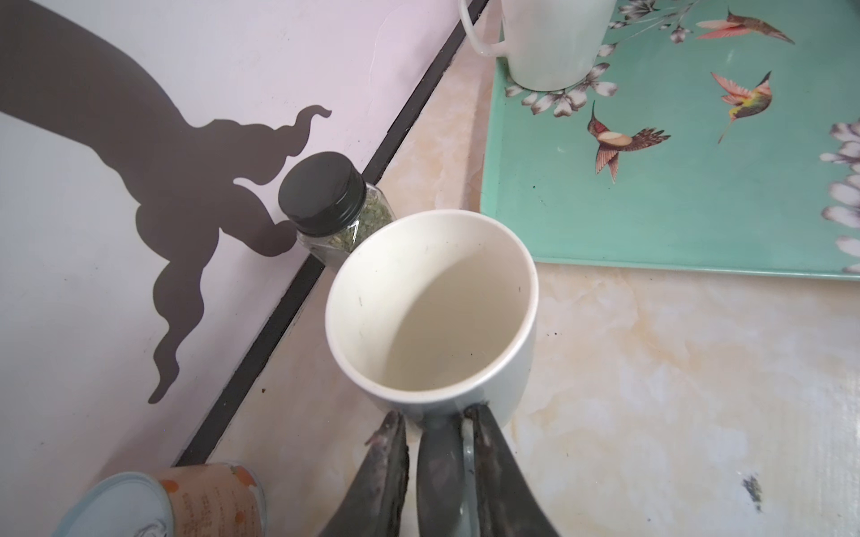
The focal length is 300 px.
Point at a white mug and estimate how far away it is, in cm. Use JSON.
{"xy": [401, 287], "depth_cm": 14.7}
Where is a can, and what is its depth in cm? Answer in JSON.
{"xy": [201, 500], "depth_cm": 15.7}
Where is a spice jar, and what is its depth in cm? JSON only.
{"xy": [336, 207], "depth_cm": 14.5}
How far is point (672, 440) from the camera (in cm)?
15.9
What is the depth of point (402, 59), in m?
0.351
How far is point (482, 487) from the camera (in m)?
0.067
